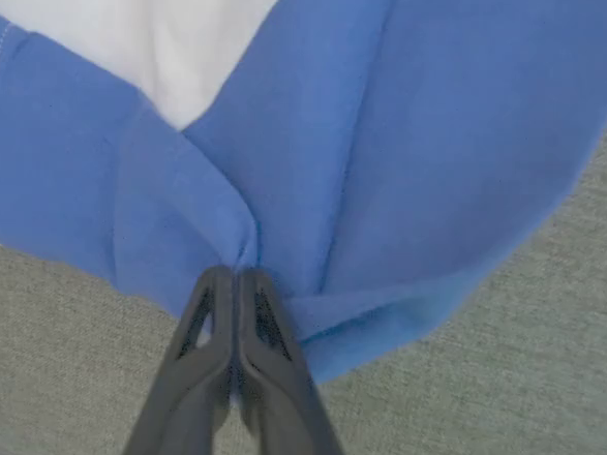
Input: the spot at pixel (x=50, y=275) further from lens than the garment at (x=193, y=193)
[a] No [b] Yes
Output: b
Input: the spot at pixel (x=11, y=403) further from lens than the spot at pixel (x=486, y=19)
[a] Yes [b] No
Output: a
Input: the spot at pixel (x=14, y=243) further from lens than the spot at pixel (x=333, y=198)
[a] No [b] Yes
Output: b
